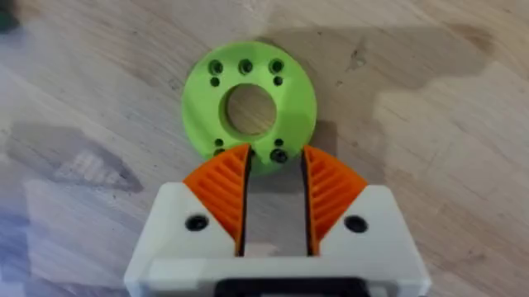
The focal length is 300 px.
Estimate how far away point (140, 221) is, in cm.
24.4
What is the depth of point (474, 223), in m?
0.24
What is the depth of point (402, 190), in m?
0.23
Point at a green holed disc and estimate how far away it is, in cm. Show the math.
Pixel: (250, 62)
Endpoints: (185, 84), (314, 127)
Size in pixels = sqrt((314 - 185)^2 + (127 - 84)^2) = 136 px
Physical size: about 8.7 cm
Depth = focal length * physical size / size in pixels = 300 * 8.7 / 136 = 19.2 cm
